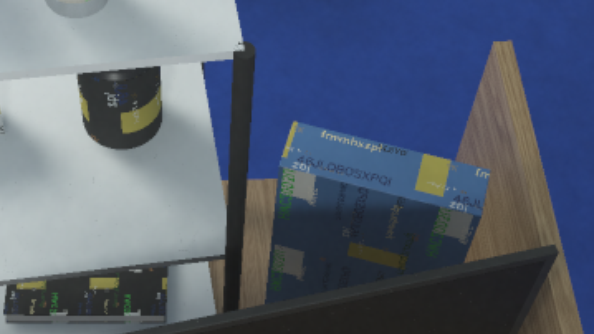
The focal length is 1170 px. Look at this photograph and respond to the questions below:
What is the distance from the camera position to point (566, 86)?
7.952ft

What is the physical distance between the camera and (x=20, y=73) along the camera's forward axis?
0.780m

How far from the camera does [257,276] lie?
1343 millimetres

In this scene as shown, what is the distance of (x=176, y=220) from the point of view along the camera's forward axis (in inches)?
41.11

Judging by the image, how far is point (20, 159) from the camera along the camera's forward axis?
3.508ft

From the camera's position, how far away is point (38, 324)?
127.9 centimetres

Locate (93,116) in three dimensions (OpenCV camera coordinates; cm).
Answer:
(-18.3, -4.5, 104.8)

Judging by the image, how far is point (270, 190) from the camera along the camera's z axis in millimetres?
1411

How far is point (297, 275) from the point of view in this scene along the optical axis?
1.220 meters

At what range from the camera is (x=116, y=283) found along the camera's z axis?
1294 mm
